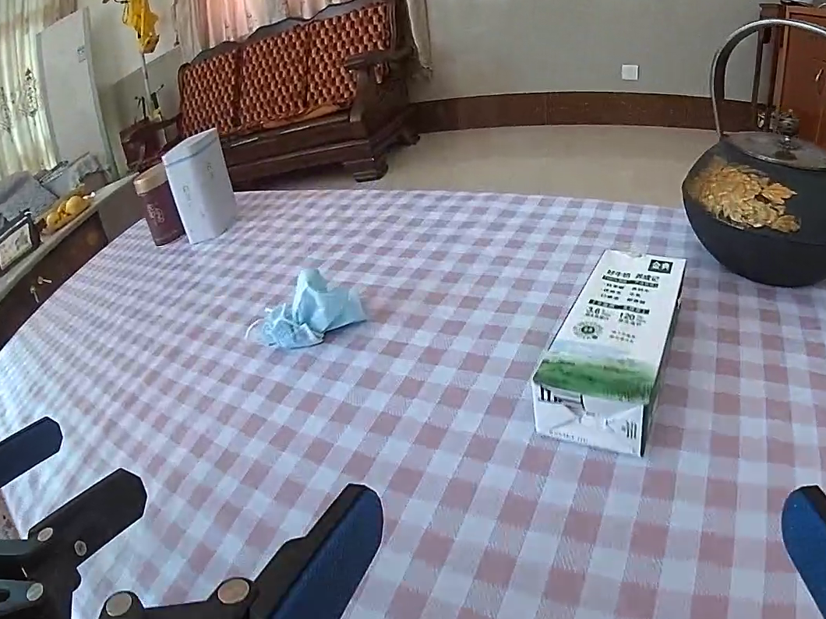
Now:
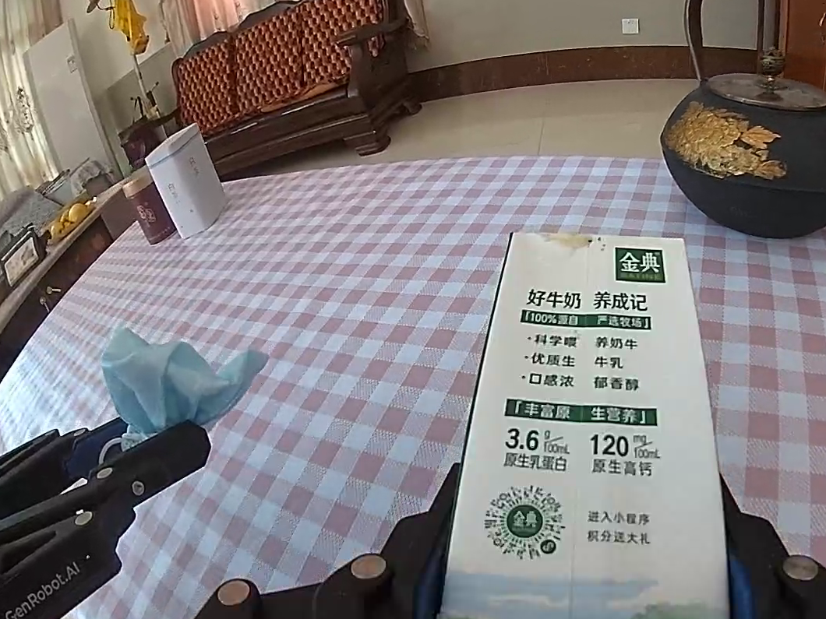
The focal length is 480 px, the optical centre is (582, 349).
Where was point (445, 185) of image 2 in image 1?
[466, 217]
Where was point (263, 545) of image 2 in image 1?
hidden
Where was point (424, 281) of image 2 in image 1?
[453, 307]
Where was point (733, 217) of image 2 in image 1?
[746, 265]
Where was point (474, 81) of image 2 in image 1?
[474, 116]
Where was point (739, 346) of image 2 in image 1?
[754, 381]
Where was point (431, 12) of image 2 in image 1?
[436, 44]
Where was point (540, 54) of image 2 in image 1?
[540, 94]
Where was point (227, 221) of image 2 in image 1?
[239, 231]
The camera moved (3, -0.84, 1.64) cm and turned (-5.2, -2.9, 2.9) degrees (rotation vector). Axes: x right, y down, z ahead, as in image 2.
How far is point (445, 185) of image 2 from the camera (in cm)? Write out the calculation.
Same point in image 1: (466, 217)
Lens distortion: too large to triangulate
Estimated depth: about 40.8 cm
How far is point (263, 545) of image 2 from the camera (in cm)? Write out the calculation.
Same point in image 1: hidden, so can't triangulate
Estimated depth: about 17.4 cm
